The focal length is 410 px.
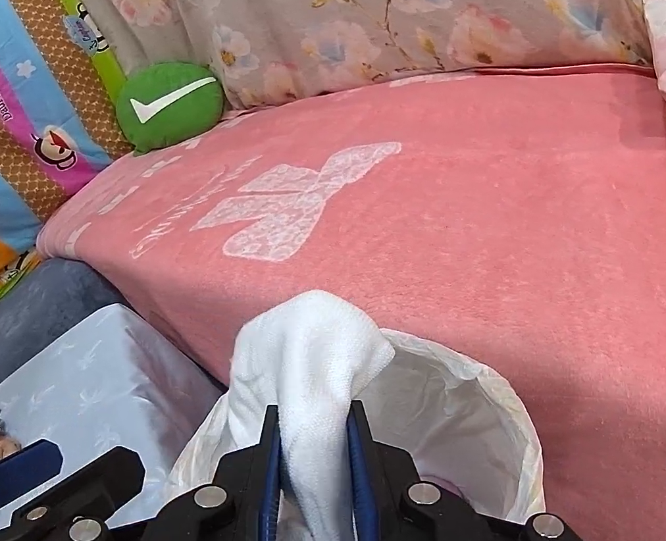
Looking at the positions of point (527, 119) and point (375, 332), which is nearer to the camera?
point (375, 332)

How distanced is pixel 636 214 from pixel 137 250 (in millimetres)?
634

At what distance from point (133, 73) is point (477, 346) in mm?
1389

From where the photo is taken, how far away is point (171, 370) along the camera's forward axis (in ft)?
1.690

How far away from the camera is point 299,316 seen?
12.3 cm

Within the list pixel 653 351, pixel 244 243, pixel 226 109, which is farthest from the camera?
pixel 226 109

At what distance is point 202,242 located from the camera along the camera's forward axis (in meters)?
0.489

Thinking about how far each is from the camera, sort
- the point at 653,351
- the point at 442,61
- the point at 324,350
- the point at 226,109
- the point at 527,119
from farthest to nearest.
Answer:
the point at 226,109 > the point at 442,61 > the point at 527,119 > the point at 653,351 > the point at 324,350

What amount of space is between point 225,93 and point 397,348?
3.826 ft

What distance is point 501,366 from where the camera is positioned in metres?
0.248

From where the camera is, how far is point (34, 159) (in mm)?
927

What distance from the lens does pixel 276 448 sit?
0.095 meters

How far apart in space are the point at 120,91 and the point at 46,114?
28.2cm

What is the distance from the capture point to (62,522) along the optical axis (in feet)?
0.247

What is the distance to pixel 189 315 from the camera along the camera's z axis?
51.6 cm

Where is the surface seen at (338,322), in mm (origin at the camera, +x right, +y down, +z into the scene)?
(2, 16, 124)

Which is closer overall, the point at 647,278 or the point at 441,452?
the point at 647,278

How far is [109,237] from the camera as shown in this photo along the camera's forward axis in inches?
26.70

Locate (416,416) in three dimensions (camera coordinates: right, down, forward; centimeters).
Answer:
(7.4, 12.6, 33.5)

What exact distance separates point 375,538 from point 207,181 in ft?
2.372

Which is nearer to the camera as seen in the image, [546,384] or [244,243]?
[546,384]

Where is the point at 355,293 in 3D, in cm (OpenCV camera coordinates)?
(1.8, 1.8, 33.4)

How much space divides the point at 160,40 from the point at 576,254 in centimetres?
132.6
